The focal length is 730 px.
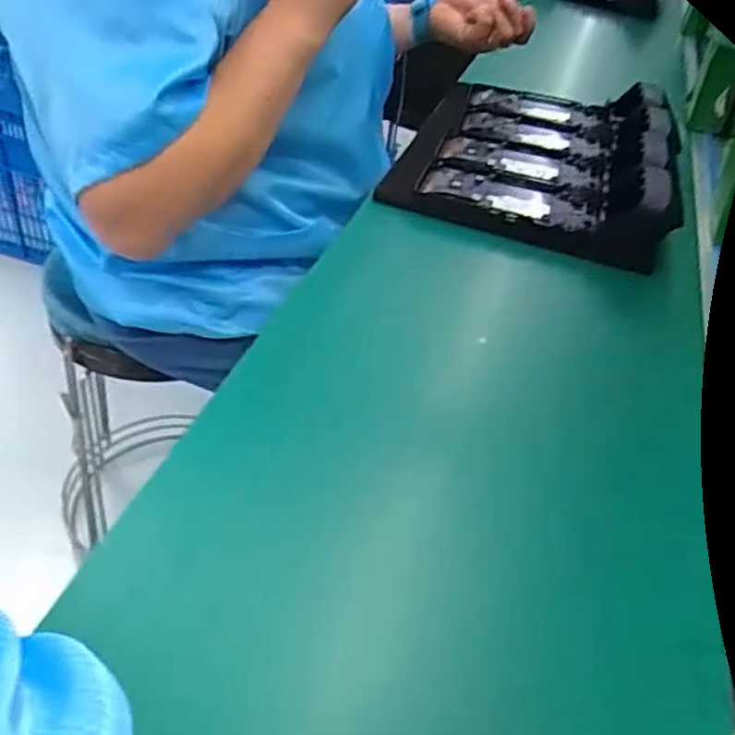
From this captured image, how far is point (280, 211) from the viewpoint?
0.683 meters

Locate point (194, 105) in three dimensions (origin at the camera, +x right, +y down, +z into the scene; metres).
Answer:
(-0.126, -0.191, 0.534)

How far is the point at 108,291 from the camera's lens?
71.4 cm

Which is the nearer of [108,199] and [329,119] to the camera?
[108,199]

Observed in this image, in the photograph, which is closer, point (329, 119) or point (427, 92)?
point (329, 119)

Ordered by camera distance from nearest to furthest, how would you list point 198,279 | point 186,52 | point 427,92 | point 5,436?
point 186,52 → point 198,279 → point 427,92 → point 5,436

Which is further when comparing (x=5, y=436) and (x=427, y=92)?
(x=5, y=436)

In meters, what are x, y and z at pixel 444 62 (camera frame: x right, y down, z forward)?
(0.088, -0.347, 0.833)

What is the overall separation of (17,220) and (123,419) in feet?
2.245

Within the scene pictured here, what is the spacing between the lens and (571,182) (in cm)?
64.8

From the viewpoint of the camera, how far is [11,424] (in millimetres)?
1813

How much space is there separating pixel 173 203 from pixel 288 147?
0.159 metres

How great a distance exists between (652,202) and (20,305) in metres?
1.583

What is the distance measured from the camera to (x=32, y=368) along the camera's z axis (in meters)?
1.774

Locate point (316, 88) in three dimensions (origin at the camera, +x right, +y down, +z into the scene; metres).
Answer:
(-0.044, -0.242, 0.636)

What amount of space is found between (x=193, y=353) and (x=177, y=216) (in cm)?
22.1

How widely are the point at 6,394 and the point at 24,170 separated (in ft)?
1.874

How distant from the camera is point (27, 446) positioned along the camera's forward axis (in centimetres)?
181.6

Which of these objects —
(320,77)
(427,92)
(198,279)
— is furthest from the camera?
(427,92)

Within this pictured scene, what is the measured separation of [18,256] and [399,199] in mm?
1411

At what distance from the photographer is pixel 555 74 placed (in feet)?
3.745

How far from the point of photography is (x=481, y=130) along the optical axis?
27.88 inches

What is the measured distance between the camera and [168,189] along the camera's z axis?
0.553 metres
